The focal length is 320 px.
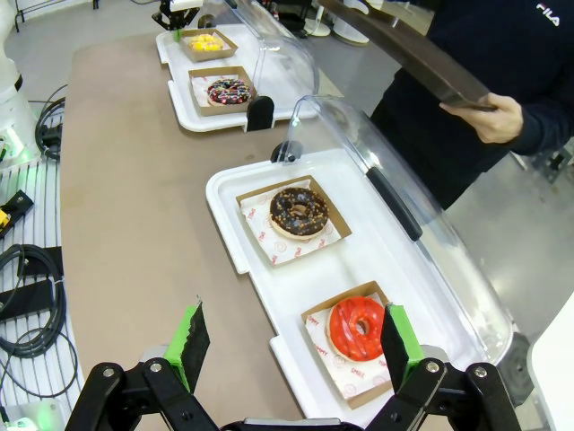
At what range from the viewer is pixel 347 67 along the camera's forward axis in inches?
103.85

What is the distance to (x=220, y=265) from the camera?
0.464m

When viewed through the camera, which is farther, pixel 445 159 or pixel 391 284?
pixel 445 159

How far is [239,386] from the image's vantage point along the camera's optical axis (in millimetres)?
378

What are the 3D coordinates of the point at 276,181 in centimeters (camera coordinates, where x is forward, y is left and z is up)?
(55.6, 1.8, 7.1)

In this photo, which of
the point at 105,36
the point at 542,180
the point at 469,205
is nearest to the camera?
the point at 469,205

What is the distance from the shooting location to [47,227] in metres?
0.572

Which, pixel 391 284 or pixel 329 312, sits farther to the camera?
pixel 391 284

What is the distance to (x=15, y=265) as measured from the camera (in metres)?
0.498

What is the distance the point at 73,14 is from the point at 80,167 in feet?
11.522

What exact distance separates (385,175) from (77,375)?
58.5 cm

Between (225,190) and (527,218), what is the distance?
100.14 inches

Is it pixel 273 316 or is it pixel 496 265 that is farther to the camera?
pixel 496 265

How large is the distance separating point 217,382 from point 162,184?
328mm

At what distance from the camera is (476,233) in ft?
6.094

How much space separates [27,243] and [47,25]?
11.191 ft

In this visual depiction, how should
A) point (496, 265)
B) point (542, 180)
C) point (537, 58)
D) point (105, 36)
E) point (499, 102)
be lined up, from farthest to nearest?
point (542, 180) > point (105, 36) > point (496, 265) > point (537, 58) > point (499, 102)

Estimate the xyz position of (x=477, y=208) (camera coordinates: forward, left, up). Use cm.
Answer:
(198.7, -132.1, 9.9)

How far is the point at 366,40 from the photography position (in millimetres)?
2925

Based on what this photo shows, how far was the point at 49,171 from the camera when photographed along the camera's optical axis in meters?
0.647

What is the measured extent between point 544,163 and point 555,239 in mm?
1131

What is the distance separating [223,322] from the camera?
42.0 cm

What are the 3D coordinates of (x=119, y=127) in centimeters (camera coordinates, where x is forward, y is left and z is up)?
(57.0, 33.5, 19.0)
